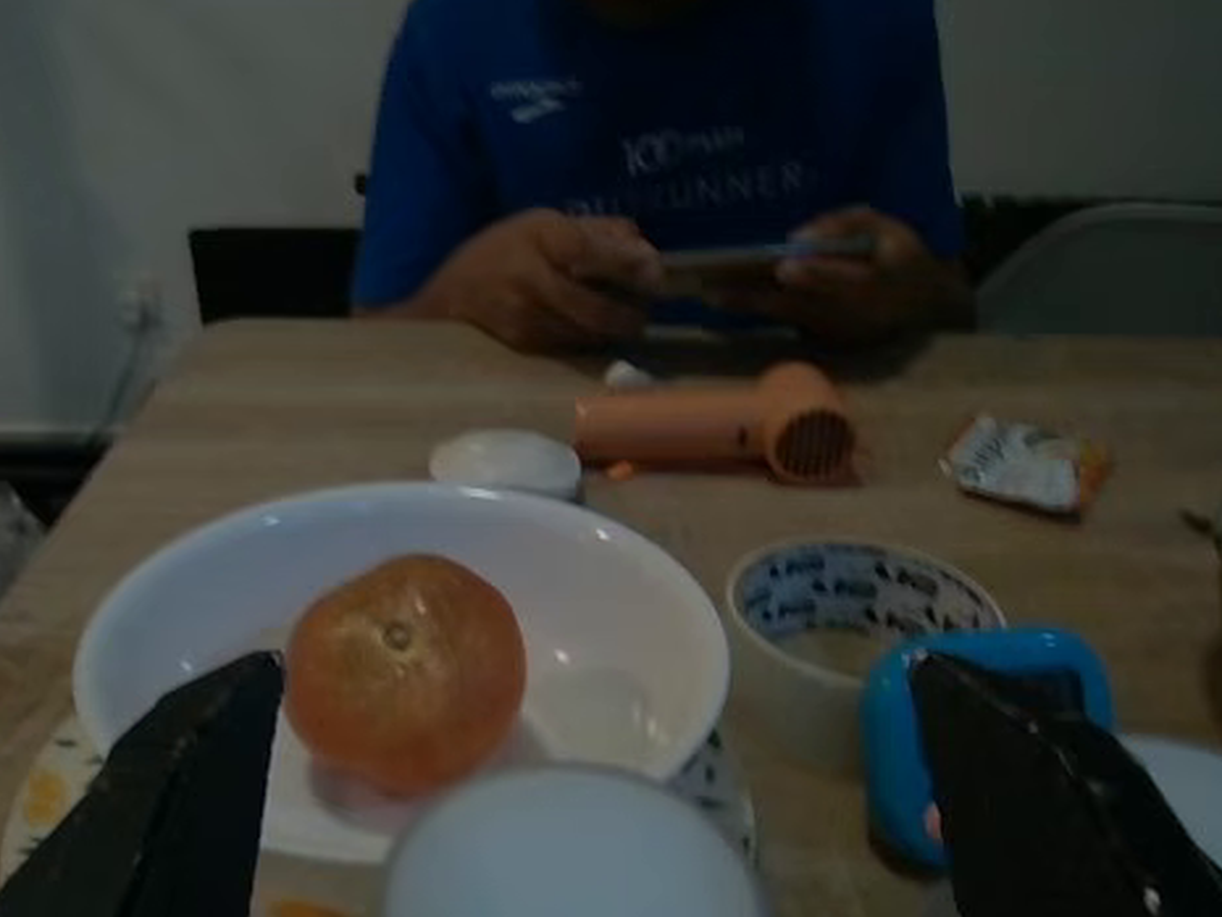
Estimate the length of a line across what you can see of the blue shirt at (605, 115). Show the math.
Physical size: about 41.8 cm
Edge pixels: (378, 136), (940, 85)
Apparent size = sqrt((940 - 378)^2 + (136 - 85)^2) = 564 px
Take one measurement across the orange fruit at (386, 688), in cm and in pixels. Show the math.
Physical size: about 6.1 cm
Edge pixels: (292, 726), (521, 634)
Apparent size = sqrt((521 - 292)^2 + (726 - 634)^2) = 247 px
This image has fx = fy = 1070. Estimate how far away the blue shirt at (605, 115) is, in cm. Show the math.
Distance from the camera = focal length * physical size / apparent size = 1070 * 41.8 / 564 = 79.3 cm
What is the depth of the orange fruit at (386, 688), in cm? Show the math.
Distance from the camera = focal length * physical size / apparent size = 1070 * 6.1 / 247 = 26.4 cm
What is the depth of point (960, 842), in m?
0.097
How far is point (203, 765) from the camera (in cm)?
8.3
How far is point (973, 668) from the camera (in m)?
0.099
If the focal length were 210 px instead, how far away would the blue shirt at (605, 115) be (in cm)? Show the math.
Distance from the camera = focal length * physical size / apparent size = 210 * 41.8 / 564 = 15.6 cm
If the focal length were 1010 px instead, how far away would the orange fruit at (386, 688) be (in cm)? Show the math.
Distance from the camera = focal length * physical size / apparent size = 1010 * 6.1 / 247 = 24.9 cm
